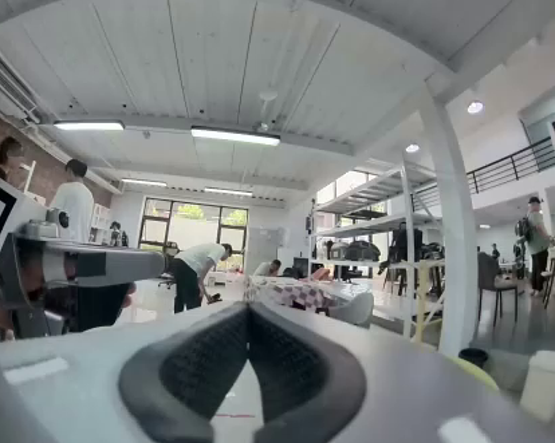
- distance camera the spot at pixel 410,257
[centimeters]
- Maybe 161 centimeters.
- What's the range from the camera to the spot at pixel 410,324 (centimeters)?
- It's about 152 centimeters away.
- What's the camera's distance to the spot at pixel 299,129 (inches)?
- 120 inches or so.
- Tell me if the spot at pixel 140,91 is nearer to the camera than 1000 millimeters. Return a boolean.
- false
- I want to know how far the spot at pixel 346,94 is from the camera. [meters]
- I'd say 2.25 meters.
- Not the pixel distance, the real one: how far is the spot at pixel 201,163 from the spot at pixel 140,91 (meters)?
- Just about 2.36 meters.
